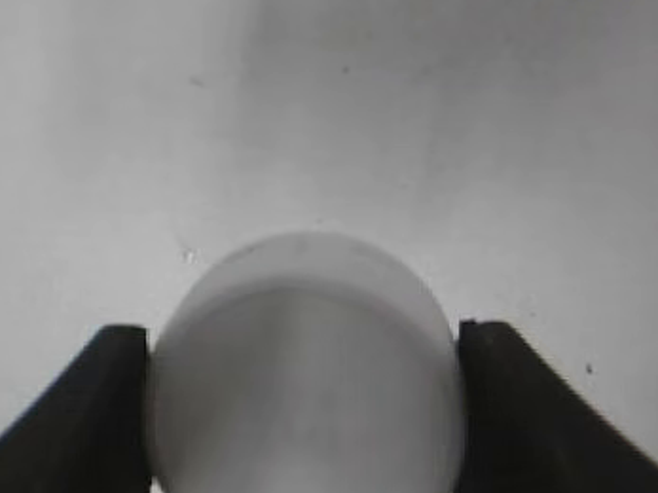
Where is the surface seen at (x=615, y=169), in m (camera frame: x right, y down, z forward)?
(0.047, -0.013, 0.153)

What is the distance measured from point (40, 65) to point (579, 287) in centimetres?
9.9

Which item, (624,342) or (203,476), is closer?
(203,476)

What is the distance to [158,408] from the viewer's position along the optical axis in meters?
0.105

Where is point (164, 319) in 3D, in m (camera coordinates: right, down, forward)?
(-0.030, 0.013, 0.168)

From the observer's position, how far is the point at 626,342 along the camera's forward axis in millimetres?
162

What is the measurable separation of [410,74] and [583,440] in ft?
0.255

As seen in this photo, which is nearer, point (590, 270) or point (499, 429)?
point (499, 429)

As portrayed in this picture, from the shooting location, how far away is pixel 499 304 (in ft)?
0.531

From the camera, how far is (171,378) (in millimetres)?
103

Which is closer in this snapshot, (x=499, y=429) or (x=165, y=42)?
(x=499, y=429)

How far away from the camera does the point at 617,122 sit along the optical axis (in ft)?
0.495

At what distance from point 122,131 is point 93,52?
0.046ft

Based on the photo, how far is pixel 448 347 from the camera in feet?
0.364

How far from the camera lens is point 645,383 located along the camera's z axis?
164mm

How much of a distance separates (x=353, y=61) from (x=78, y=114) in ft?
0.158

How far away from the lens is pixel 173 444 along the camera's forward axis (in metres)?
0.104
